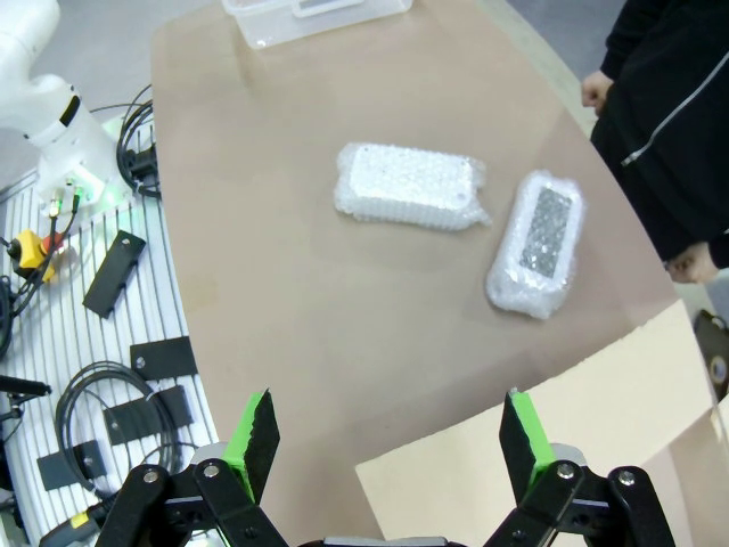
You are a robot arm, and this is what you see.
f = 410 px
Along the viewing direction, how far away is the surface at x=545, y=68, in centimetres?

approx. 172.9 cm

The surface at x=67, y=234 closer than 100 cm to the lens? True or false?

true

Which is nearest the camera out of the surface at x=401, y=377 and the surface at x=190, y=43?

the surface at x=401, y=377

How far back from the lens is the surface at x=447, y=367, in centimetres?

approx. 42.8 cm

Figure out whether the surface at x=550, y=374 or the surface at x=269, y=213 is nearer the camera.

the surface at x=550, y=374

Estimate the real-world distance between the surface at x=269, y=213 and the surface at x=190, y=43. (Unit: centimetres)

approx. 41.2 cm

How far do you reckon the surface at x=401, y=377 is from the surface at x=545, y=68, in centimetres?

approx. 194.6 cm

